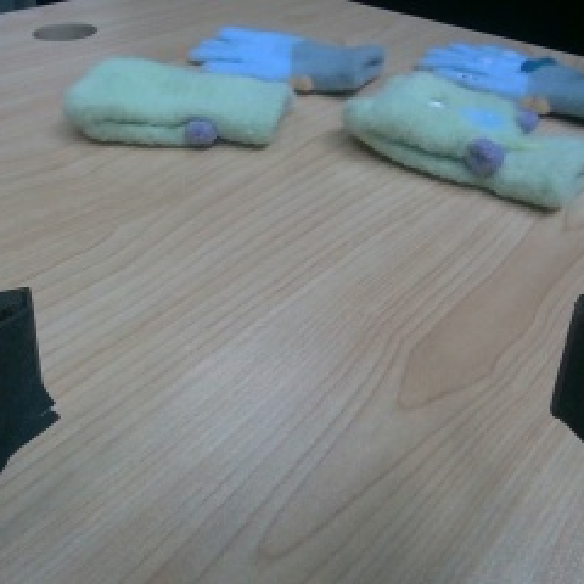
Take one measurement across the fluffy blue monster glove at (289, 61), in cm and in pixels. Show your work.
Actual span ~ 12.8 cm
Endpoints: (194, 49), (377, 73)
Span in the image = sqrt((377 - 194)**2 + (73 - 49)**2) = 185 px
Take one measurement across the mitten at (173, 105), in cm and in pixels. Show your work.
Actual span ~ 10.8 cm
Endpoints: (67, 93), (280, 117)
Span in the image = sqrt((280 - 67)**2 + (117 - 93)**2) = 214 px
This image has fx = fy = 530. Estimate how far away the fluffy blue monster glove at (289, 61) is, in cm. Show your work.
Depth = focal length * actual span / span in the image = 530 * 12.8 / 185 = 36.7 cm
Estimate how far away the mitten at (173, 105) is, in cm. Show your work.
Depth = focal length * actual span / span in the image = 530 * 10.8 / 214 = 26.7 cm
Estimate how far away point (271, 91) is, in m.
0.280
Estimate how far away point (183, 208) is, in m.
0.229
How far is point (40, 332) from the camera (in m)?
0.172
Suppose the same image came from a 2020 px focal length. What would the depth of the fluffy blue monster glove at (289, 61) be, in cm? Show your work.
Depth = focal length * actual span / span in the image = 2020 * 12.8 / 185 = 139.8 cm
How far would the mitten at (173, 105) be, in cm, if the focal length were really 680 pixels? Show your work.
Depth = focal length * actual span / span in the image = 680 * 10.8 / 214 = 34.3 cm
